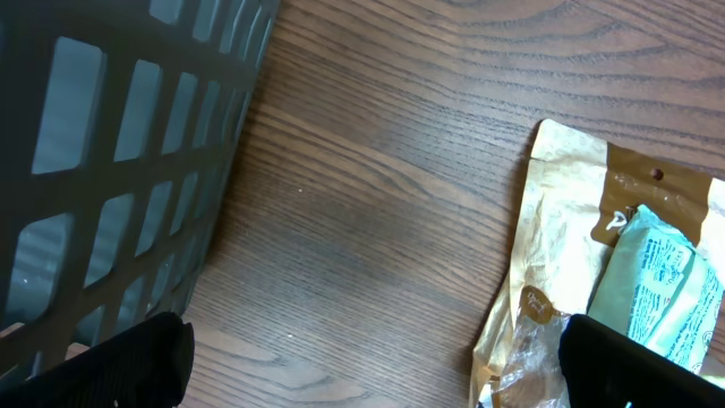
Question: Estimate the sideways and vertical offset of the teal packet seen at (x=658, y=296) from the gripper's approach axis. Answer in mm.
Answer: Shift 157 millimeters right and 56 millimeters down.

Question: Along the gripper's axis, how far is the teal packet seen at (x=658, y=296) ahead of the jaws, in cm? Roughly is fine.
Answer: Roughly 8 centimeters ahead of the tips.

